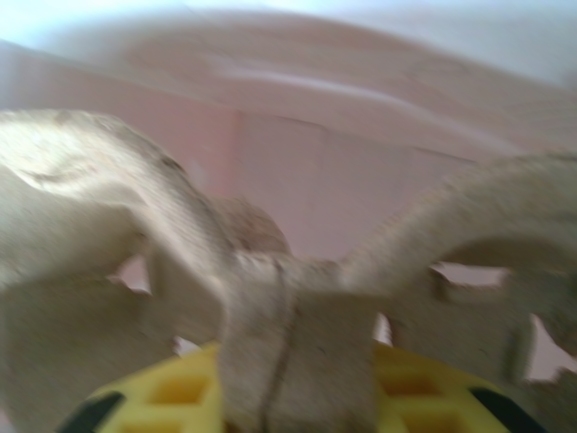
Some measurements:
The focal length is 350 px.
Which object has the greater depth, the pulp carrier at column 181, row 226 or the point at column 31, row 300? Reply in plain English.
Of the pulp carrier at column 181, row 226 and the point at column 31, row 300, the one sitting further away is the point at column 31, row 300.
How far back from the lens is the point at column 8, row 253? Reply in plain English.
The camera is separated from the point at column 8, row 253 by 0.102 m.
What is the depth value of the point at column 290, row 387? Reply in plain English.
The camera sees the point at column 290, row 387 at a depth of 0.058 m.
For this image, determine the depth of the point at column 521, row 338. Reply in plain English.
The range from the camera to the point at column 521, row 338 is 0.097 m.
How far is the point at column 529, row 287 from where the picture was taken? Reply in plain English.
The depth at the point at column 529, row 287 is 0.096 m.
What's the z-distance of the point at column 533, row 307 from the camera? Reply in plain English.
The point at column 533, row 307 lies at roughly 0.098 m from the camera.
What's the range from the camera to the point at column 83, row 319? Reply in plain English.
The picture puts the point at column 83, row 319 at a depth of 0.119 m.
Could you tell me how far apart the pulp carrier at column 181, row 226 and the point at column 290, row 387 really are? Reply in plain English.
Taking depth into account, the pulp carrier at column 181, row 226 and the point at column 290, row 387 are 0.033 m apart.
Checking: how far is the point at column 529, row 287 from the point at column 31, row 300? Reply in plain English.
Taking depth into account, the point at column 529, row 287 and the point at column 31, row 300 are 0.149 m apart.
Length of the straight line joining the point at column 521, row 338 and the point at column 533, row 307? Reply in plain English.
The vector from the point at column 521, row 338 to the point at column 533, row 307 has a length of 0.009 m.
